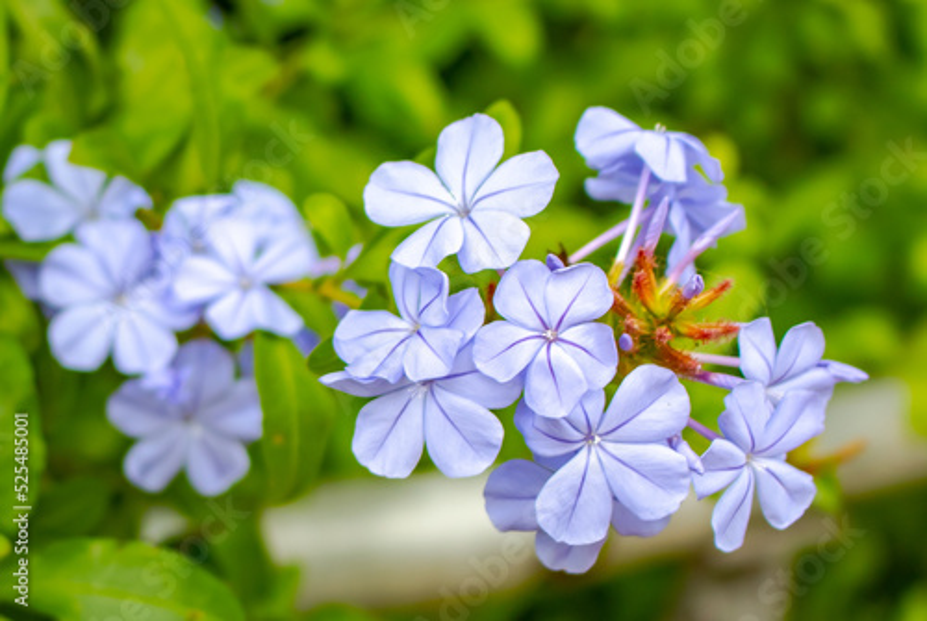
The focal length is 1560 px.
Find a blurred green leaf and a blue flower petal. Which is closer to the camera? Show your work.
Blurred green leaf: pixel (290, 418), depth ≈ 29.4 cm
Blue flower petal: pixel (577, 501), depth ≈ 24.7 cm
Compare the depths: 24.7 < 29.4
Closer: blue flower petal
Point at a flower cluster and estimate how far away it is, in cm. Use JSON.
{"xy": [579, 345], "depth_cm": 24.6}
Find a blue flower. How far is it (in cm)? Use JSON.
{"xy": [429, 419], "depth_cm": 25.2}
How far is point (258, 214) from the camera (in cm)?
31.7
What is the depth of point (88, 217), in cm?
33.4
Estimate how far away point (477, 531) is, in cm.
42.1
